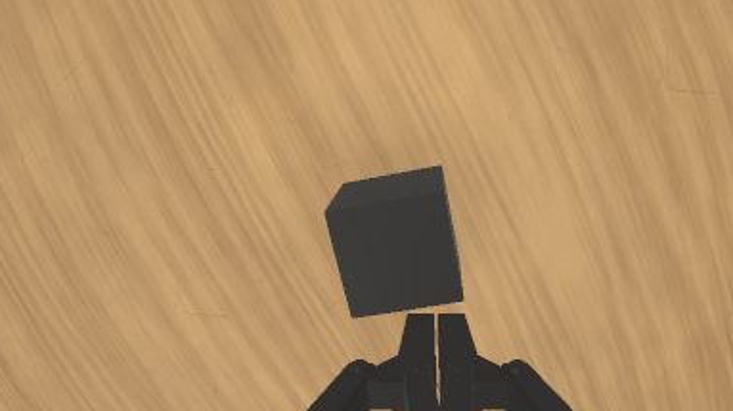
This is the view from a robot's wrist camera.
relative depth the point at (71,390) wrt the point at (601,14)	0.089 meters.
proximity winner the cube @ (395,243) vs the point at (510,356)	The cube @ (395,243).
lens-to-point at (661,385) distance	0.236 meters.
